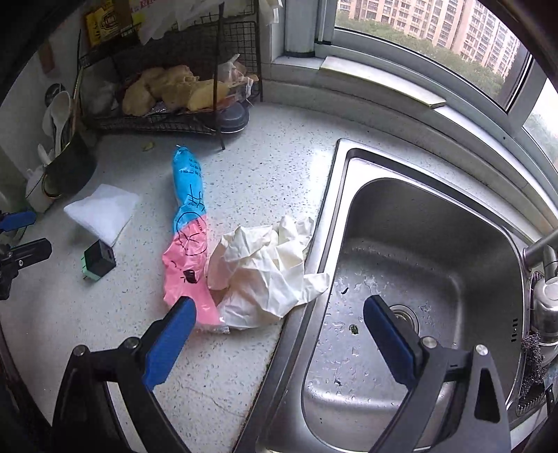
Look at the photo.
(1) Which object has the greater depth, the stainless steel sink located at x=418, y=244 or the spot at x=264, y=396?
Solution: stainless steel sink located at x=418, y=244
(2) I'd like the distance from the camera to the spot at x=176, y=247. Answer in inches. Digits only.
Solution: 6.3
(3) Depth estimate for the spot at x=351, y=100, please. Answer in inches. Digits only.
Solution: 11.1
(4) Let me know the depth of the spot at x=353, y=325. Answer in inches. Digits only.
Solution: 13.6
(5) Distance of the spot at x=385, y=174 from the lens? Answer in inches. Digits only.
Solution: 10.4
